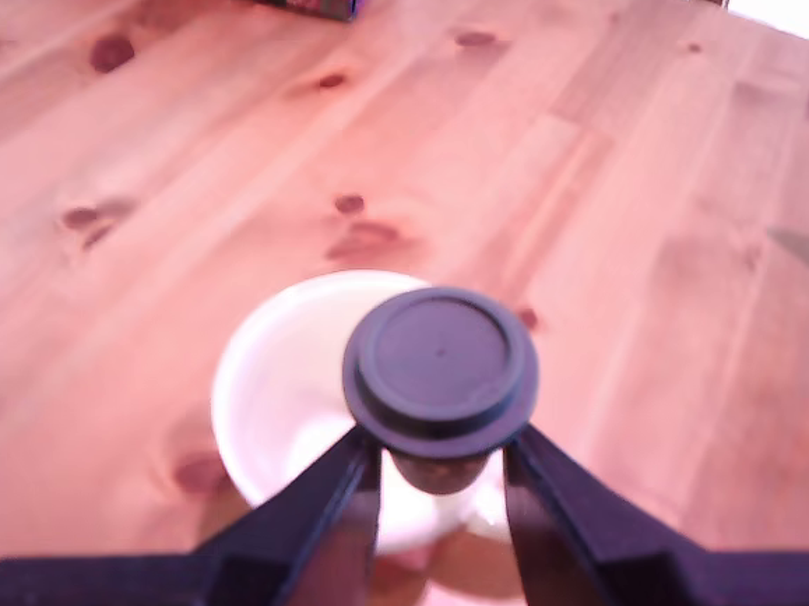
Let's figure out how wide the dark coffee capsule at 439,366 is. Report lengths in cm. about 3 centimeters
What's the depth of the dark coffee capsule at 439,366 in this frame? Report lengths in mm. about 101 millimeters
